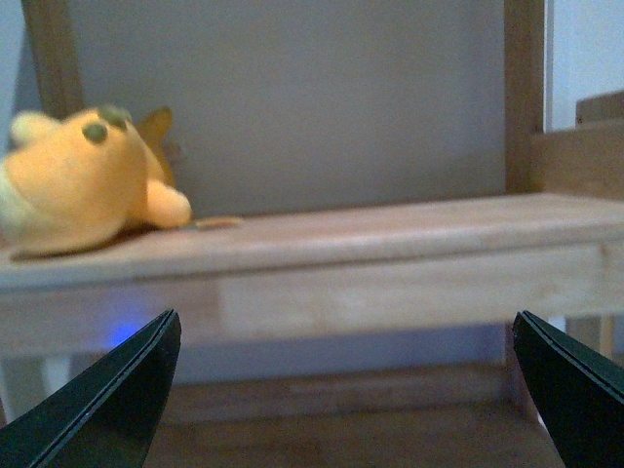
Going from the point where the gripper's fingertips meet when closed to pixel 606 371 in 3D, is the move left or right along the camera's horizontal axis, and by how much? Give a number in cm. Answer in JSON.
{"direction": "right", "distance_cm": 4.9}

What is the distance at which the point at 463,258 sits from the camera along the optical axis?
0.285m

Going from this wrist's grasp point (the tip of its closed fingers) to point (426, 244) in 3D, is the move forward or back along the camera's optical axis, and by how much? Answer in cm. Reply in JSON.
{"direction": "forward", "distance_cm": 18.2}

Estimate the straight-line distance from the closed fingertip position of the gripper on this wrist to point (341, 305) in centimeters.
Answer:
19.0

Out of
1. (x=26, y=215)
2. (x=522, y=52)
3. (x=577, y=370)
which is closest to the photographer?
(x=577, y=370)

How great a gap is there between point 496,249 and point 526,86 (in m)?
0.361

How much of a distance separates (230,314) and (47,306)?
13.6 cm

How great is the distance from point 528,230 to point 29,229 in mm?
366

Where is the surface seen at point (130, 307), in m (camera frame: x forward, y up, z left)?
(0.284, -0.051, 0.134)

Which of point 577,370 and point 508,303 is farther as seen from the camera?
point 508,303

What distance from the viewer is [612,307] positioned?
29.1 centimetres

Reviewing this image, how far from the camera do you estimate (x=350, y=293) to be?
286 mm

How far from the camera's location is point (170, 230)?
0.389 meters

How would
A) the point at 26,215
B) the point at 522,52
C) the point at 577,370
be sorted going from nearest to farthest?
the point at 577,370
the point at 26,215
the point at 522,52

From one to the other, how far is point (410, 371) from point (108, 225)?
0.514 meters

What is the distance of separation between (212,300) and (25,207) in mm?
148

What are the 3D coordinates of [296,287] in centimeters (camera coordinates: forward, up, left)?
(28.5, -3.6, 1.1)

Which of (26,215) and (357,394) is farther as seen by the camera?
(357,394)

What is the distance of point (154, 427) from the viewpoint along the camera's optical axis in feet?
0.290

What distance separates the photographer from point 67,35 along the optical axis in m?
0.547

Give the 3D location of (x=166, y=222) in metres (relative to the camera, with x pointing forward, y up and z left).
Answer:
(0.386, 0.016, 0.145)

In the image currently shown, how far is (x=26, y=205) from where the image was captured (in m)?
0.274

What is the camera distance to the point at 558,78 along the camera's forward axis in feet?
1.657

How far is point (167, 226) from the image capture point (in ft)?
1.283

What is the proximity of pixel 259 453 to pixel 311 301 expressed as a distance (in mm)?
388

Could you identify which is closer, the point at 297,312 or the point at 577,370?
the point at 577,370

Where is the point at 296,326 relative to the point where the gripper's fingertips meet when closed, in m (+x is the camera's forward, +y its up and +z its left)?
(0.189, -0.043, 0.019)
